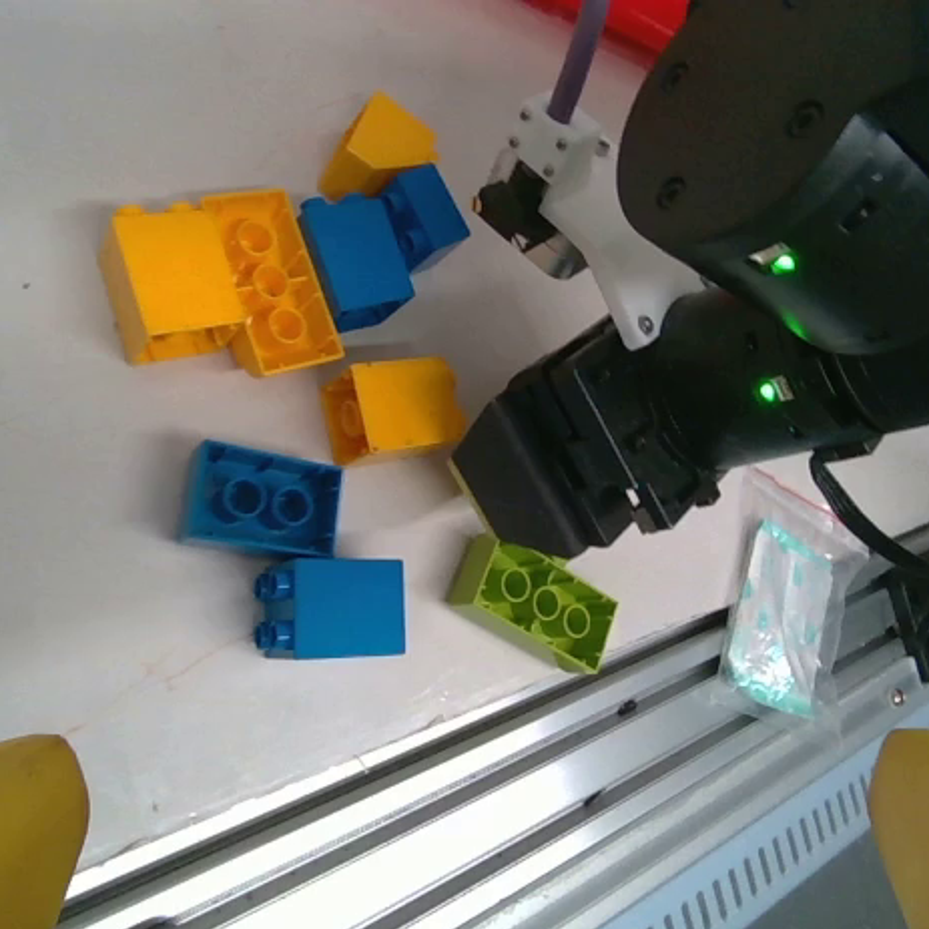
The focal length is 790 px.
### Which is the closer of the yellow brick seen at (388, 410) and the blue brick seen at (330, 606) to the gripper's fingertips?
blue brick

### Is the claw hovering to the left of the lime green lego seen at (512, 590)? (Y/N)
Y

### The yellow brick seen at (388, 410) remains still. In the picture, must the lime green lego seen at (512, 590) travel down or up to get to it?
up

